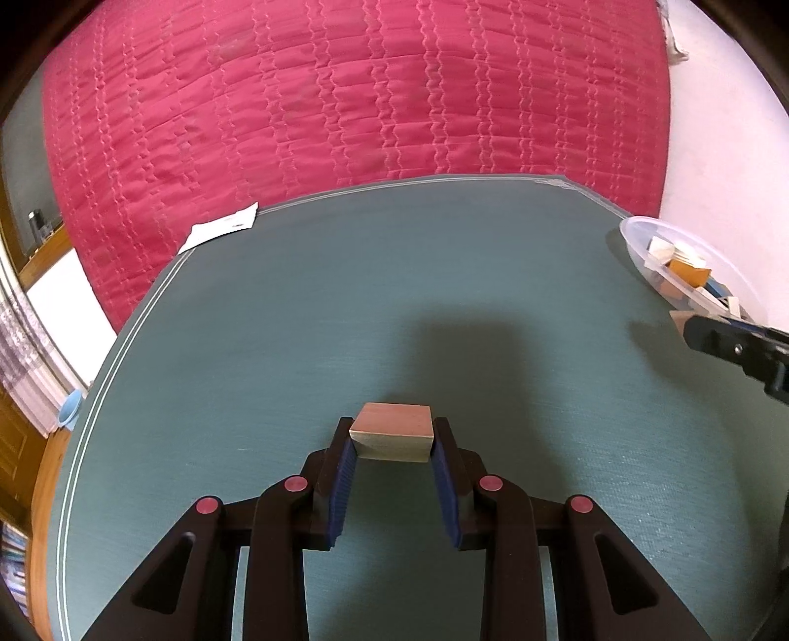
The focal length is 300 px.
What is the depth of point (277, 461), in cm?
14.7
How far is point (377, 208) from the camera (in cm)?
39.6
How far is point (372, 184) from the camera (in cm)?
49.5
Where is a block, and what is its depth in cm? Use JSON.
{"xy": [387, 430], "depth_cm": 11.0}
